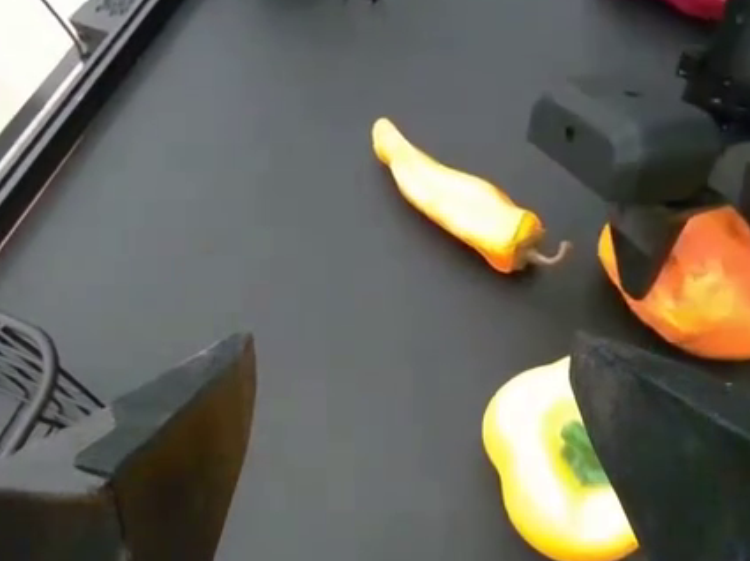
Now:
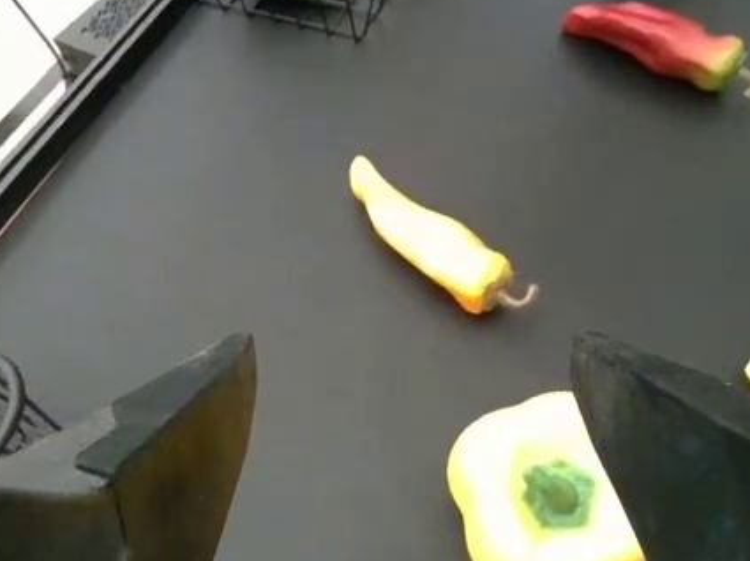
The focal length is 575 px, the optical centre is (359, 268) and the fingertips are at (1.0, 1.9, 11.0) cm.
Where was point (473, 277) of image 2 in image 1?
[502, 237]
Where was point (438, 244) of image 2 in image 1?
[465, 204]
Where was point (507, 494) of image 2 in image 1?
[544, 452]
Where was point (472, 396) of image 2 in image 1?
[504, 356]
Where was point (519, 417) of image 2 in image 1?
[554, 375]
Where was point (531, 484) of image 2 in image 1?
[569, 441]
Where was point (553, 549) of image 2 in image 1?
[593, 506]
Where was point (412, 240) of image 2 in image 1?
[438, 201]
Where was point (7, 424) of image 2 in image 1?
[41, 396]
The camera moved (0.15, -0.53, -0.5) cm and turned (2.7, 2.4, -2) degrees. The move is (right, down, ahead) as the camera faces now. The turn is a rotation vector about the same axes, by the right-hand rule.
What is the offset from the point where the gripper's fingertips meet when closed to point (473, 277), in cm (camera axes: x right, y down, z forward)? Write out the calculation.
In image 1: (502, 237)
Lens distortion: small
Without the rotation = (502, 237) rotated by (-2.7, -2.4, 2) degrees = (477, 269)
Parallax in y = 269 - 277 = -8 px, too small to triangulate
Depth by eye: about 30.4 cm
Right of the camera = (x - centre x) * depth / focal length = (473 - 359) * 30.4 / 575 = 6.0 cm
Down from the camera = (y - centre y) * depth / focal length = (277 - 268) * 30.4 / 575 = 0.5 cm
From the fingertips = (right, down, depth) - fingertips = (6.0, 0.5, 30.4) - (1.0, 1.9, 11.0) = (5.0, -1.4, 19.4) cm
Between the fingers? no
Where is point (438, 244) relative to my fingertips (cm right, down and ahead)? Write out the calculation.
In image 1: (465, 204)
Lens distortion: small
Without the rotation = (465, 204) rotated by (-2.7, -2.4, 2) degrees = (442, 235)
Parallax in y = 235 - 244 = -9 px, too small to triangulate
Depth by eye: about 31.8 cm
Right of the camera = (x - centre x) * depth / focal length = (438 - 359) * 31.8 / 575 = 4.4 cm
Down from the camera = (y - centre y) * depth / focal length = (244 - 268) * 31.8 / 575 = -1.3 cm
From the fingertips = (right, down, depth) - fingertips = (4.4, -1.3, 31.8) - (1.0, 1.9, 11.0) = (3.4, -3.2, 20.8) cm
Between the fingers? no
